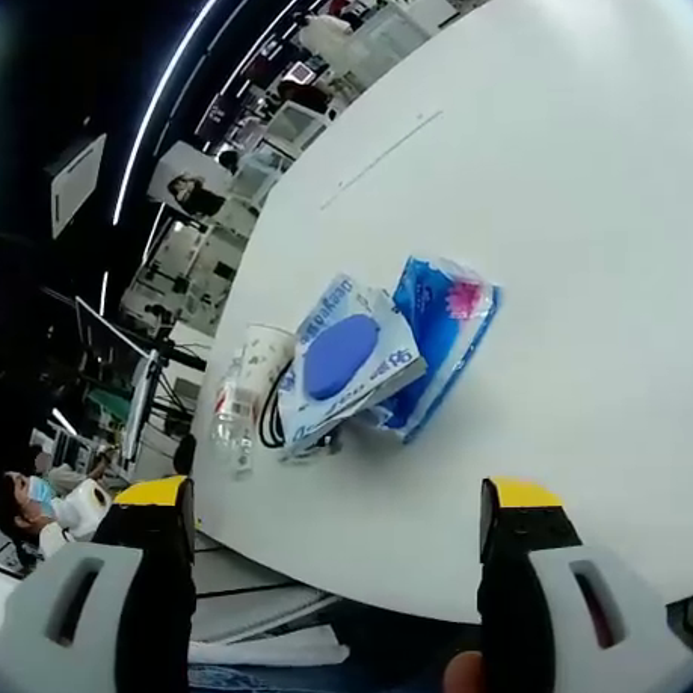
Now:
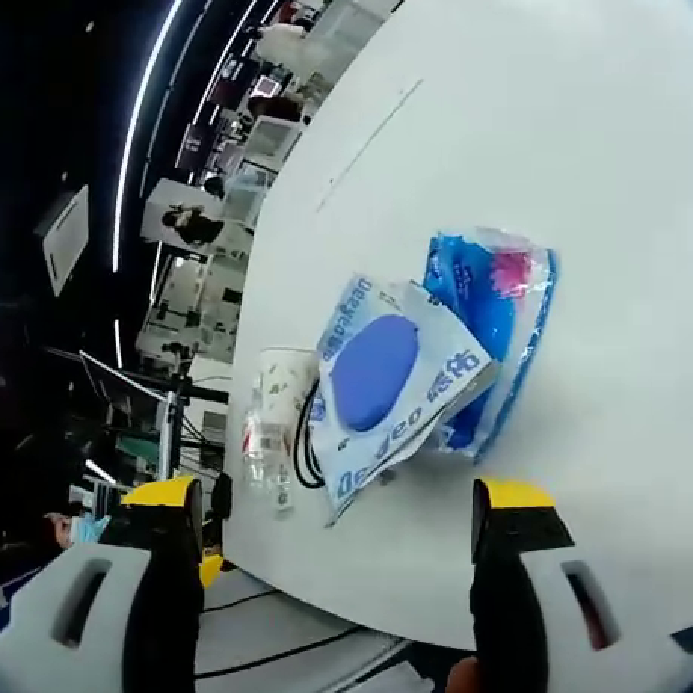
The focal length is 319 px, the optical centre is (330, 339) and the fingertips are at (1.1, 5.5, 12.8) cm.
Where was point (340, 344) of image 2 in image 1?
[316, 332]
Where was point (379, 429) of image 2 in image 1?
[332, 400]
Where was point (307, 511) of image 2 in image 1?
[263, 471]
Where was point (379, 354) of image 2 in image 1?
[345, 344]
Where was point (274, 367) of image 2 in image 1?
[256, 341]
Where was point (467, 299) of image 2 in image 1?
[422, 313]
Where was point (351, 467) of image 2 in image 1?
[304, 423]
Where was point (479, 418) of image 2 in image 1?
[414, 409]
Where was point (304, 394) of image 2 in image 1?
[278, 369]
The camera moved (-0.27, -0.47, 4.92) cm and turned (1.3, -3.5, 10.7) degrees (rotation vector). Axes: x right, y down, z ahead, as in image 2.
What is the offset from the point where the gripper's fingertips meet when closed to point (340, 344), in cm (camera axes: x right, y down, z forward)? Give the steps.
Match in image 1: (316, 332)
Lens distortion: small
Corrected for the turn = (316, 332) rotated by (-1.3, 3.5, -10.7) degrees = (335, 340)
Disparity in x = 335 - 340 = -5 px, too small to triangulate
Depth by eye ≈ 29.5 cm
Right of the camera = (x - centre x) * depth / focal length = (340 - 330) * 29.5 / 319 = 0.9 cm
Down from the camera = (y - centre y) * depth / focal length = (344 - 339) * 29.5 / 319 = 0.5 cm
From the fingertips = (right, down, depth) - fingertips = (0.9, 0.5, 29.5) - (1.1, 5.5, 12.8) = (-0.2, -5.0, 16.7) cm
Is that point where the fingertips would close? no
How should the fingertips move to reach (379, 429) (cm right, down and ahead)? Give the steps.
Match in image 1: (332, 400)
Lens distortion: too large to triangulate
Depth by eye ≈ 15.5 cm
Right of the camera ≈ 2.5 cm
Down from the camera ≈ 4.5 cm
From the fingertips = (right, down, depth) - fingertips = (2.5, 4.5, 15.5) - (1.1, 5.5, 12.8) = (1.4, -1.0, 2.7) cm
Is that point where the fingertips would close? no
